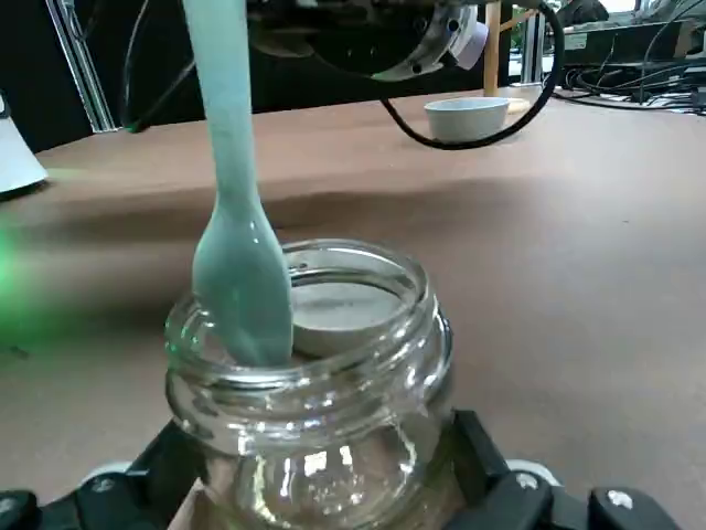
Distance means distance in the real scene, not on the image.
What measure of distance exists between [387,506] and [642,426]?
98 mm

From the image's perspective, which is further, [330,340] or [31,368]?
[31,368]

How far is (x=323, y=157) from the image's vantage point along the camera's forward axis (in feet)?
1.942

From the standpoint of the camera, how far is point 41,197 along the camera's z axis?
0.556m

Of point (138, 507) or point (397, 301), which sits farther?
point (397, 301)

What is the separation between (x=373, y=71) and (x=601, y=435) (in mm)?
268

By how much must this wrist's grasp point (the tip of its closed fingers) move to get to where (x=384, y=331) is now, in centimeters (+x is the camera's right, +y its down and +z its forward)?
(2.0, -3.0, 0.7)

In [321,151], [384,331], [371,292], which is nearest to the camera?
[384,331]

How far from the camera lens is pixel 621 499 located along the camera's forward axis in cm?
8.9

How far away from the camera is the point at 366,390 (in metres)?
0.121

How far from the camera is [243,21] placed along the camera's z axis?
0.358 ft

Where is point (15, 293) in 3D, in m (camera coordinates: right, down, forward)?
(-0.243, 0.019, 0.304)

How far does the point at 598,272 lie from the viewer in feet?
0.819

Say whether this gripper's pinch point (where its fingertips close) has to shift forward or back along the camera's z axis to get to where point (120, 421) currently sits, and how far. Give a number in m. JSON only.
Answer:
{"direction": "forward", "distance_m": 0.024}

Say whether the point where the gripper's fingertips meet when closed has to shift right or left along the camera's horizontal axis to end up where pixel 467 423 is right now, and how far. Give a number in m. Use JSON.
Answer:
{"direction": "right", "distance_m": 0.042}

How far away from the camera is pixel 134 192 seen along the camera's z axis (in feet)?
1.729

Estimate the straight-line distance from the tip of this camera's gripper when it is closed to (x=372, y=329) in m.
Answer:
0.036

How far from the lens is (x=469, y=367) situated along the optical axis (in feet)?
0.622

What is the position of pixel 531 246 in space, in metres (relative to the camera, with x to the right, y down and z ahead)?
(0.119, -0.014, 0.288)

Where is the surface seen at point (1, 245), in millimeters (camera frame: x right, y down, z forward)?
(-331, -20, 398)

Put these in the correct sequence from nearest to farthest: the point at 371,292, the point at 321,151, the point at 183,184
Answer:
the point at 371,292, the point at 183,184, the point at 321,151

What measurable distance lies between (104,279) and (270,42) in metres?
0.210

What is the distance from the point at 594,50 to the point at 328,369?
3.531 ft

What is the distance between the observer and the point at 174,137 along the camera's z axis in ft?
3.036

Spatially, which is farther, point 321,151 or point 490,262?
point 321,151

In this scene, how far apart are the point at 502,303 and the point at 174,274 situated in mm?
222

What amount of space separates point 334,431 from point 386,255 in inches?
3.42
